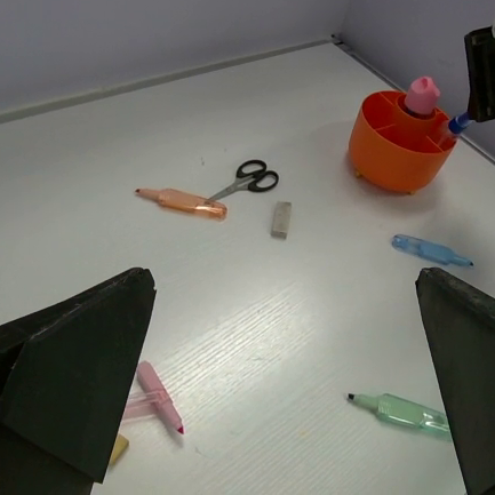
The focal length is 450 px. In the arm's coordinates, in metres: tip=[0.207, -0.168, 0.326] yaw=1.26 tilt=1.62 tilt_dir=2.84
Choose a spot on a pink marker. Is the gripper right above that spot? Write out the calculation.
Pink marker: at (154, 402)
Where the gripper would land: (217, 489)
Offset right in the picture ≈ -0.065 m
Offset up in the picture ≈ 0.065 m
Picture right, in the arm's axes = (cos(yaw), sin(yaw)) = (cos(1.26), sin(1.26)) = (0.306, 0.952)
Picture up, in the arm's axes = (-sin(yaw), cos(yaw)) = (-0.952, 0.306)
Move = offset right * picture right + offset up * picture up = -0.065 * (0.306, 0.952) + 0.065 * (-0.952, 0.306) = (-0.082, -0.042) m
Goal = tip + move = (0.207, -0.168) + (-0.082, -0.042) = (0.125, -0.210) m
Distance to move = sqrt((-0.082)^2 + (-0.042)^2) = 0.092 m
Lined up (within 0.02 m)? 0.092 >= 0.02, so no
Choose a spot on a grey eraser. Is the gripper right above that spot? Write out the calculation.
Grey eraser: at (281, 215)
Where the gripper would land: (217, 489)
Offset right in the picture ≈ 0.046 m
Offset up in the picture ≈ 0.319 m
Picture right, in the arm's axes = (cos(yaw), sin(yaw)) = (cos(1.26), sin(1.26)) = (0.306, 0.952)
Picture up, in the arm's axes = (-sin(yaw), cos(yaw)) = (-0.952, 0.306)
Move = offset right * picture right + offset up * picture up = 0.046 * (0.306, 0.952) + 0.319 * (-0.952, 0.306) = (-0.290, 0.141) m
Goal = tip + move = (0.207, -0.168) + (-0.290, 0.141) = (-0.083, -0.027) m
Distance to move = sqrt((-0.290)^2 + 0.141^2) = 0.322 m
Lined up (within 0.02 m)? 0.322 >= 0.02, so no
